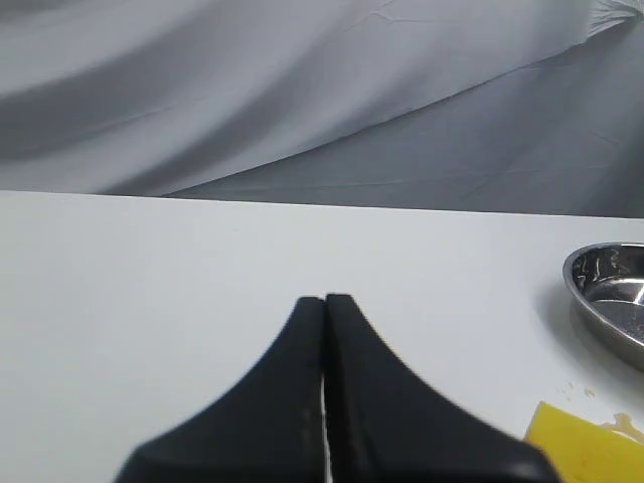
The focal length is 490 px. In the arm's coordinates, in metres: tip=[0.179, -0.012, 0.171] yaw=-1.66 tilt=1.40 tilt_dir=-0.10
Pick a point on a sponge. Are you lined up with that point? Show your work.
Sponge: at (585, 448)
Spot straight below the gripper: below the picture
Error right in the picture ≈ 0.150 m
Error up in the picture ≈ 0.082 m
Picture right, in the arm's axes = (cos(yaw), sin(yaw)) = (cos(-1.66), sin(-1.66)) = (-0.089, -0.996)
Picture up, in the arm's axes = (-sin(yaw), cos(yaw)) = (0.996, -0.089)
Move = error right · picture right + error up · picture up = 0.150 · (-0.089, -0.996) + 0.082 · (0.996, -0.089) = (0.068, -0.157) m
Target = tip + move = (0.179, -0.012) + (0.068, -0.157) = (0.247, -0.169) m
Distance to move = √(0.068² + (-0.157)²) = 0.171 m
Lined up (within 0.02 m)? 0.171 ≥ 0.02, so no
